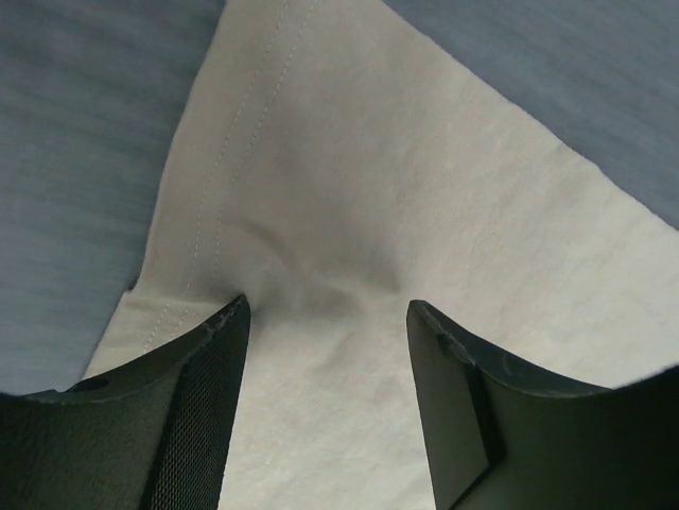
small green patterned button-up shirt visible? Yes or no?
No
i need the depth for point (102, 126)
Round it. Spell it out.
Twelve centimetres
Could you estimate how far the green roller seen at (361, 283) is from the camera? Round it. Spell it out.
No green roller in this image
